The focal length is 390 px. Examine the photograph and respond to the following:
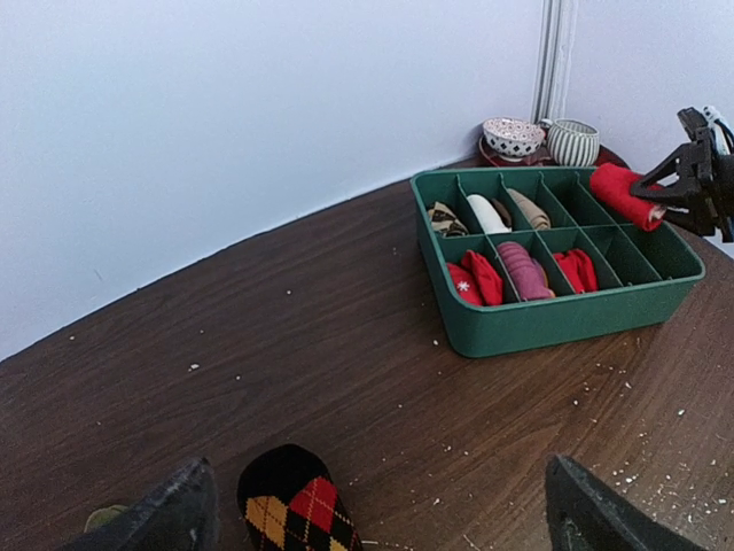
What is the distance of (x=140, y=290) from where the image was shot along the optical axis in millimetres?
459

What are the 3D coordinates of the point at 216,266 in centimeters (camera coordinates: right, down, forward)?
(-21.6, -2.5, 48.5)

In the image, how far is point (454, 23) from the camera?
1.685ft

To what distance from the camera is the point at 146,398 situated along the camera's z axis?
34.1 centimetres

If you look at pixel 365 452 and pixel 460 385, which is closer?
pixel 365 452

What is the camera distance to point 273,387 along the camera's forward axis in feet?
1.153

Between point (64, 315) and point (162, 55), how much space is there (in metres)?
0.363

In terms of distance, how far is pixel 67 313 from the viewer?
1.359 feet

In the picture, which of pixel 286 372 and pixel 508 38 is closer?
pixel 286 372

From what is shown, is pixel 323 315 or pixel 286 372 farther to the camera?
pixel 323 315

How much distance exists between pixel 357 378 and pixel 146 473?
22.3cm

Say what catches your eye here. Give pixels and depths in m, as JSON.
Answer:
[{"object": "tray", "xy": [551, 327], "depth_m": 0.333}, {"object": "red roll", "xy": [625, 193], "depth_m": 0.330}]

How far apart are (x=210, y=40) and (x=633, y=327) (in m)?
0.583

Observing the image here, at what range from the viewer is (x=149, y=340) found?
397 millimetres

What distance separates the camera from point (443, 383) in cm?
34.7

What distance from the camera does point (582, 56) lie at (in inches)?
24.14

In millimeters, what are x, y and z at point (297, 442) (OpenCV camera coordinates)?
(-69, 135, 310)

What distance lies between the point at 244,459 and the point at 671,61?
84.1 cm
